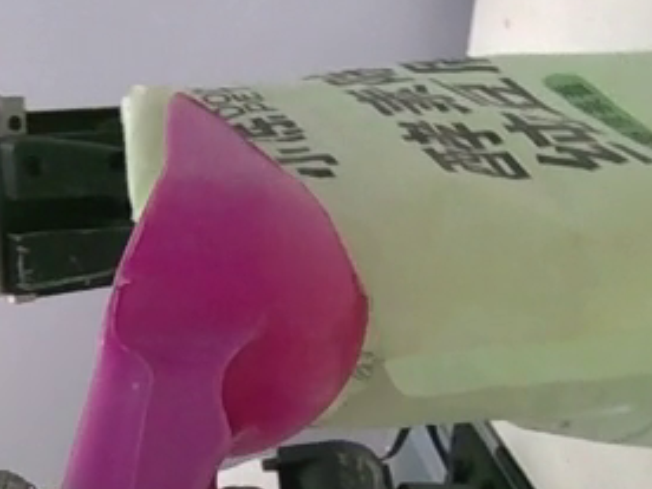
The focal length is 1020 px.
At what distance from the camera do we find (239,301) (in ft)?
0.535

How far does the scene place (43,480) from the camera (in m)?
0.939

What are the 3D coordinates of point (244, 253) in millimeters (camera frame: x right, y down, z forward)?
(-14, 2, 170)

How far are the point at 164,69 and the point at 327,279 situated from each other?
2.297ft

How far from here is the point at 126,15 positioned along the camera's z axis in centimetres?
83.3

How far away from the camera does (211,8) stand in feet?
2.768

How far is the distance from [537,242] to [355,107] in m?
0.057

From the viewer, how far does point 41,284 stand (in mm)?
382

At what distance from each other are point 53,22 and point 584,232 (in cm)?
67.0

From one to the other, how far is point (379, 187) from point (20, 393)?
75.4 cm

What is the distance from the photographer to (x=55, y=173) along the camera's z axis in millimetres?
378

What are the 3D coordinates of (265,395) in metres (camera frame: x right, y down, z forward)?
(-0.010, 0.024, 0.161)

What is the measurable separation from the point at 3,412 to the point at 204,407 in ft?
2.744

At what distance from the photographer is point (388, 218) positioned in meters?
0.228

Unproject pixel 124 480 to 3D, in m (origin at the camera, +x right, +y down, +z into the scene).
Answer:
(-0.025, 0.029, 0.121)

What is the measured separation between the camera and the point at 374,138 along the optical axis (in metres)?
0.247

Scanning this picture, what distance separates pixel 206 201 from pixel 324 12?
70.8cm

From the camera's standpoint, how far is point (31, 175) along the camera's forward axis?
14.82 inches
